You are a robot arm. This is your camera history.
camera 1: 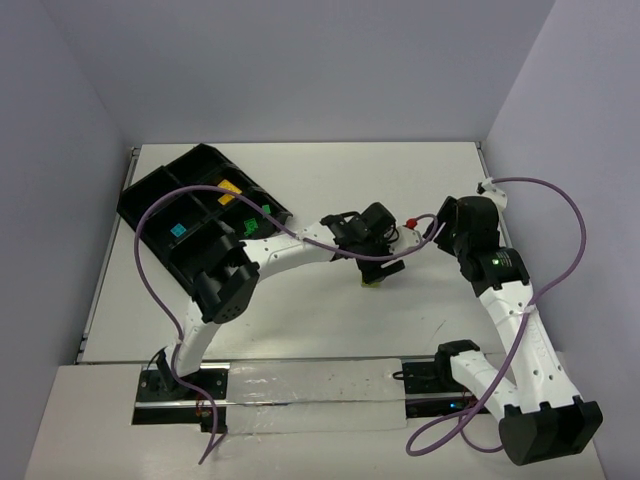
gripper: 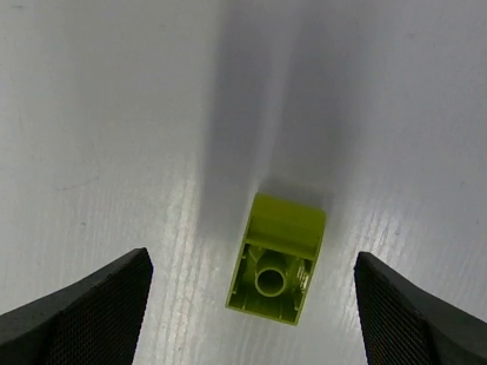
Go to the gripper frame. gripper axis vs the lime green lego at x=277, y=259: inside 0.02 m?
no
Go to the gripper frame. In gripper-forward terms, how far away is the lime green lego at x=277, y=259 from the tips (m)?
0.022 m in the pointing direction.
